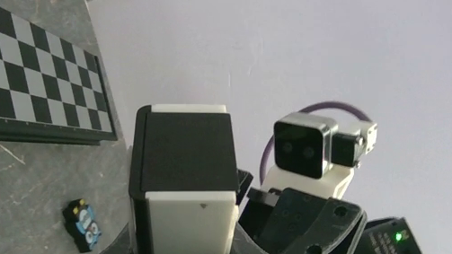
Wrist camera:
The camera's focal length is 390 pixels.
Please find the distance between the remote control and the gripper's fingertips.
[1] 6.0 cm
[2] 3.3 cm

[1] 6.0 cm

